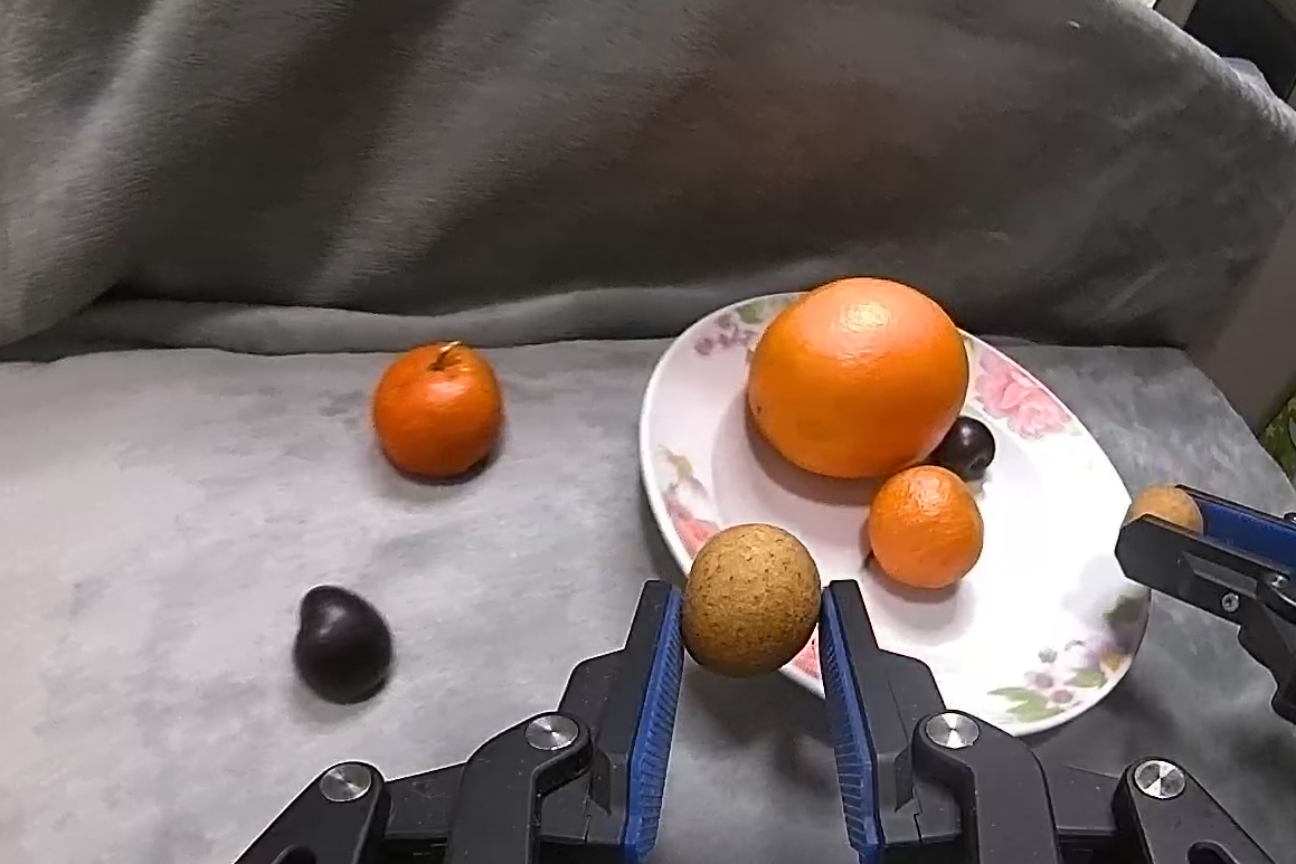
If the smaller dark fruit located at (346, 642) were packed so it is in the same image column as the large orange located at (861, 370), would that mean pushing it left?
A. yes
B. no
Answer: B
If the grey blanket mound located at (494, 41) and the tiny mandarin located at (923, 527) swapped places, which one would move leftward in the picture, the tiny mandarin located at (923, 527) or the grey blanket mound?
A. the grey blanket mound
B. the tiny mandarin
Answer: B
Which side of the grey blanket mound, right or left in the camera view, faces away from the large orange located at (861, 370)?
A. left
B. right
Answer: A
Suppose a drawer is sized exactly for the tiny mandarin located at (923, 527). Could the large orange located at (861, 370) go in it?
A. no
B. yes
Answer: A
If both were equally far from the lens, would the large orange located at (861, 370) block more of the view behind it than the smaller dark fruit located at (346, 642)?
A. no
B. yes
Answer: B
